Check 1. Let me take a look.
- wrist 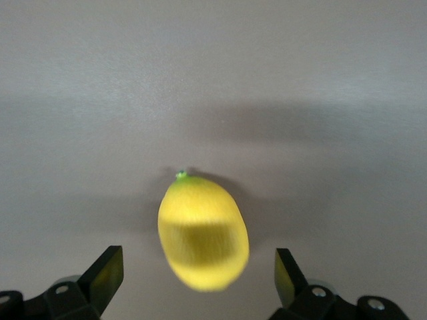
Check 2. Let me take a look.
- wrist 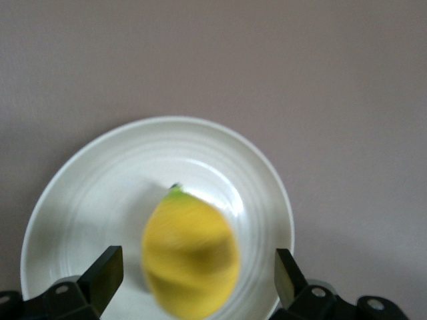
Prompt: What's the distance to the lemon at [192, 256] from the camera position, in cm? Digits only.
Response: 17.6

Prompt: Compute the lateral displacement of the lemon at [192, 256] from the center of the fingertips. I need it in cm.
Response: 0.6 left

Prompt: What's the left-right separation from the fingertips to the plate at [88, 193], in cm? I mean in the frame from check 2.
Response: 8.2 left

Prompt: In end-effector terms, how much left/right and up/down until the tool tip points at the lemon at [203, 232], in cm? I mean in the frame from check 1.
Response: 0.2 right, 1.1 up

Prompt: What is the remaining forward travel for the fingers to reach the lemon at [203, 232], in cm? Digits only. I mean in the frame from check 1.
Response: 1.9

